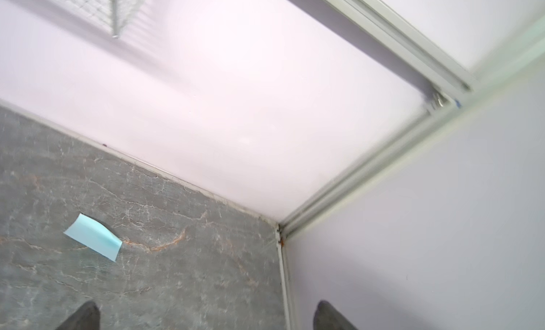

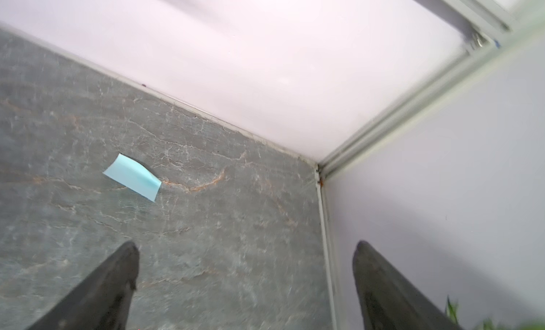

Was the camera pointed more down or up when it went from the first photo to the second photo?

down

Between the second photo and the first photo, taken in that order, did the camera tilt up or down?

up

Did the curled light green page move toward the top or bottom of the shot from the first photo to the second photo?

top

